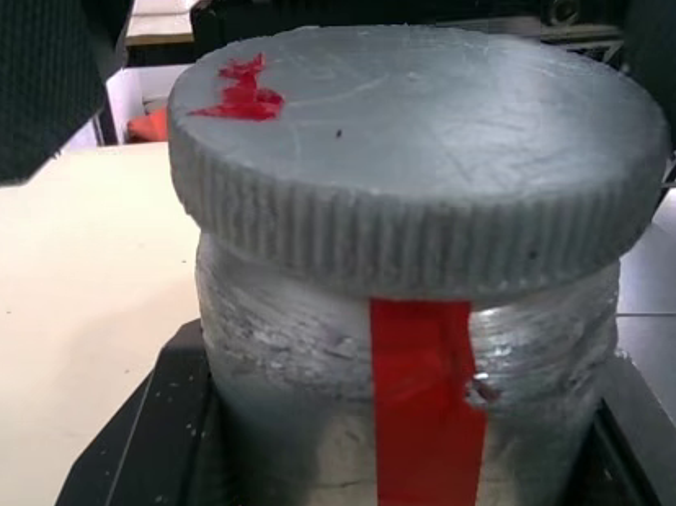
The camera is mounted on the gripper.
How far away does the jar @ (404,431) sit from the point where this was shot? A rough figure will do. 6 cm, roughly.
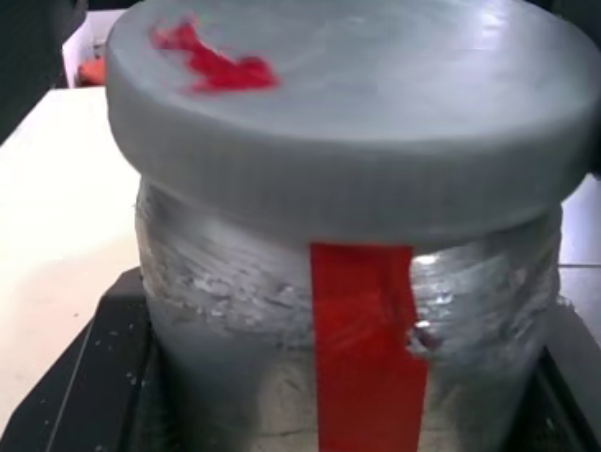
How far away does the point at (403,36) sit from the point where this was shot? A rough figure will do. 6 cm, roughly.
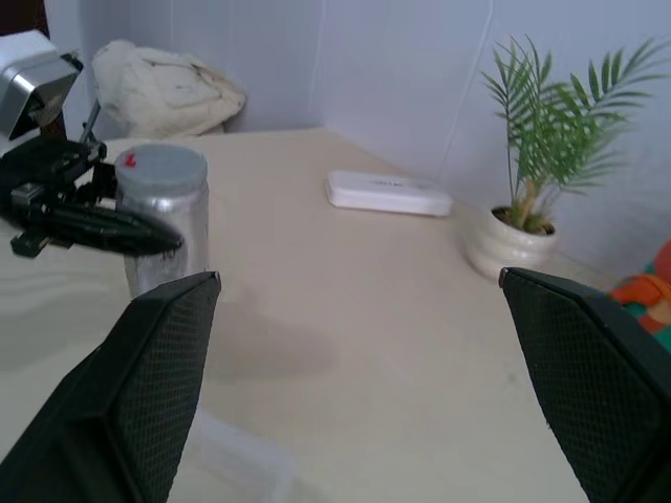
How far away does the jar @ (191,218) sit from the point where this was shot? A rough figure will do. 28 cm, roughly.
